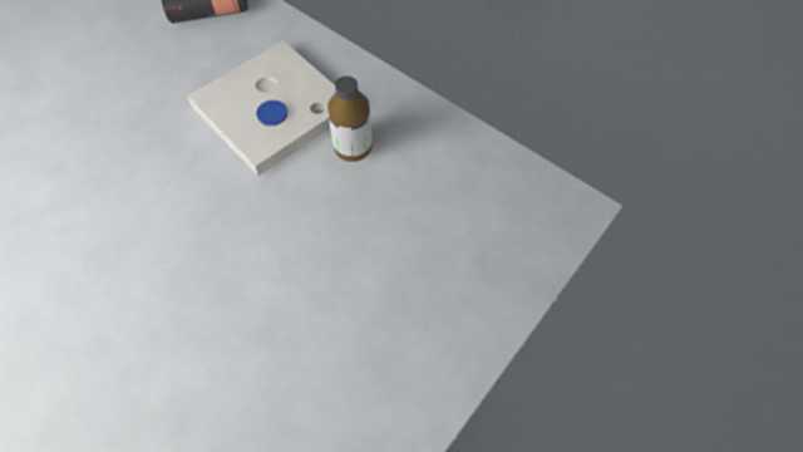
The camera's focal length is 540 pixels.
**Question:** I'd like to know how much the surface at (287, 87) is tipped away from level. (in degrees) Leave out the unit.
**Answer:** 0

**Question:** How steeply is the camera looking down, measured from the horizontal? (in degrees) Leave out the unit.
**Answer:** 60

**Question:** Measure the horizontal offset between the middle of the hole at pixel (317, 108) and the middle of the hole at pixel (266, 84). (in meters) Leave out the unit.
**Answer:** 0.10

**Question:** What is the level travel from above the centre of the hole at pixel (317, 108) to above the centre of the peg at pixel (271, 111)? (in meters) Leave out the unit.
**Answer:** 0.07

